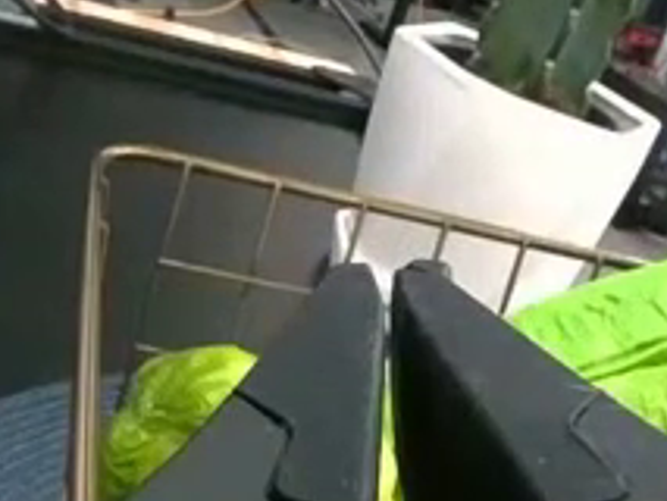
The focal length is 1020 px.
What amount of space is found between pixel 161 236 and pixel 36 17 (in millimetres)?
282

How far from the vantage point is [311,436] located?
70 mm

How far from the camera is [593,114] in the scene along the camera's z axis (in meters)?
0.52

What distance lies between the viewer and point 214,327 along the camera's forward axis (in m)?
0.46

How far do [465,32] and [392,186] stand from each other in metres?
0.11

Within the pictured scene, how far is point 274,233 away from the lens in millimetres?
572

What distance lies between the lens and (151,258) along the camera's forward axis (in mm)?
496

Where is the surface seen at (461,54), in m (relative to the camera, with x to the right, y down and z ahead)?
(0.069, -0.106, 0.542)

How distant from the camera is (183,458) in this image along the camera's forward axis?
0.07 meters

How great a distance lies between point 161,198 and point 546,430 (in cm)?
50.7

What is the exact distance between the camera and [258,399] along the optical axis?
0.247 feet

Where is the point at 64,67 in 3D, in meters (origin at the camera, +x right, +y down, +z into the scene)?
(-0.190, -0.129, 0.701)

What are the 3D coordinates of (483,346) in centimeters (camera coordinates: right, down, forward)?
(1.2, 0.8, 8.4)

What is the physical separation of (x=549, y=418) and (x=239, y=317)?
40.7 centimetres

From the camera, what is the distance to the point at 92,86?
68.9 cm

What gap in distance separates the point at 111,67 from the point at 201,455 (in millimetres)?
696

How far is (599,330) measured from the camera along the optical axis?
0.29 meters

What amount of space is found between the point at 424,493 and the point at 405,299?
1.7 cm
